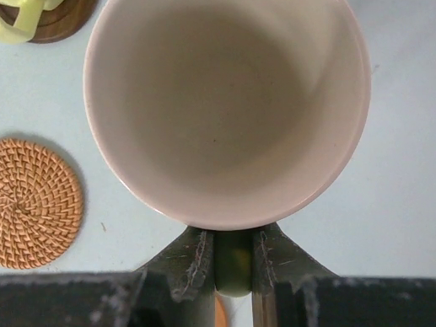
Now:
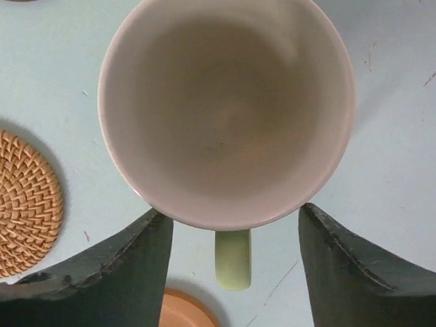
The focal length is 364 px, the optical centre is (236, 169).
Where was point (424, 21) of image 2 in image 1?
[363, 25]
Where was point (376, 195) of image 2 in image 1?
[344, 171]
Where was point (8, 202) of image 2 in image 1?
[39, 201]
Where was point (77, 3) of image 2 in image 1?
[89, 40]
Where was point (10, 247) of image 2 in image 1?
[41, 240]
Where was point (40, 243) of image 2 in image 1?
[65, 234]
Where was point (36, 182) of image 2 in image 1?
[61, 182]
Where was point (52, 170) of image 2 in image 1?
[73, 172]
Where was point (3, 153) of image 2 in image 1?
[35, 161]
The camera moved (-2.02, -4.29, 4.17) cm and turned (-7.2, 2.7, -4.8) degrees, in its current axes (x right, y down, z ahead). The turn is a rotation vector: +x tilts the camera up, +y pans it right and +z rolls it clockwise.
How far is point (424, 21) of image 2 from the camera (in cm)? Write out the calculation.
Same point in image 1: (363, 25)
Lens distortion: small
With the camera's turn undone = (363, 25) rotated by (7.2, -2.7, 4.8) degrees = (365, -17)
Shift in x = 365 - 424 = -59 px
Pixels from centre = 365 - 236 = 129 px
Depth = (focal length · move right - pixels from centre · move ahead) / shift = (364 · (-2.02) - 129 · 4.17) / (-59) = (-735.28 - 537.93) / (-59) = -1273.21 / (-59) = 21.6 cm
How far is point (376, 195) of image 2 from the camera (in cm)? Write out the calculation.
Same point in image 1: (344, 171)
Lens distortion: small
With the camera's turn undone = (344, 171) rotated by (7.2, -2.7, 4.8) degrees = (328, 134)
Shift in y = 134 - 195 = -61 px
Pixels from centre = 134 - 169 = -35 px
Depth = (focal length · move down - pixels from centre · move ahead) / shift = (364 · (-4.29) - (-35) · 4.17) / (-61) = (-1561.56 - (-145.95)) / (-61) = -1415.61 / (-61) = 23.2 cm
